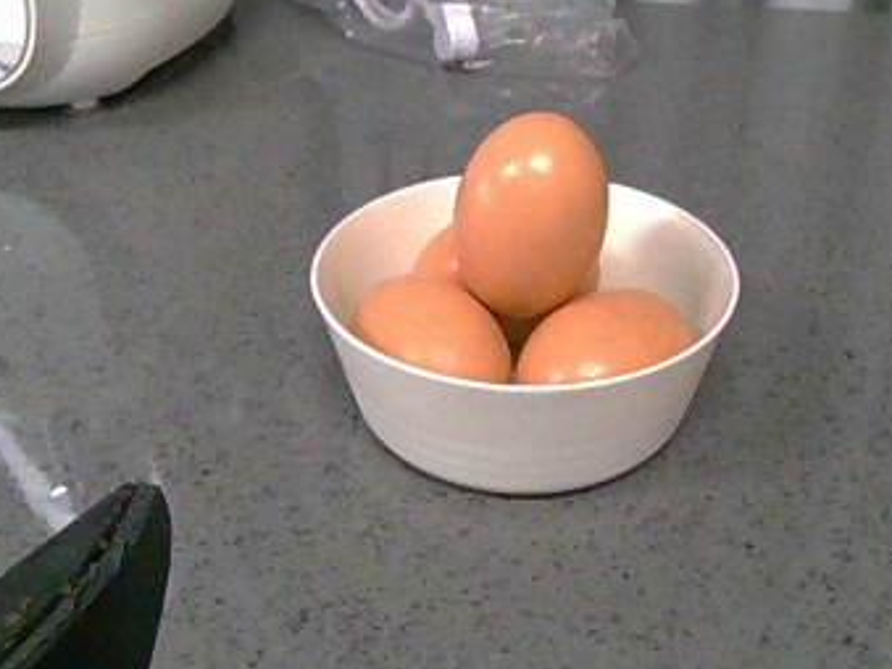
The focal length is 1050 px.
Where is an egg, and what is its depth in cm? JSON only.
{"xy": [532, 185], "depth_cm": 27.3}
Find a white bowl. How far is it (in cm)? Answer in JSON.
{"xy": [509, 441], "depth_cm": 25.7}
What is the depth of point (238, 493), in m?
0.279
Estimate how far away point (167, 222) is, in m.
0.413
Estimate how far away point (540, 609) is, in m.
0.246
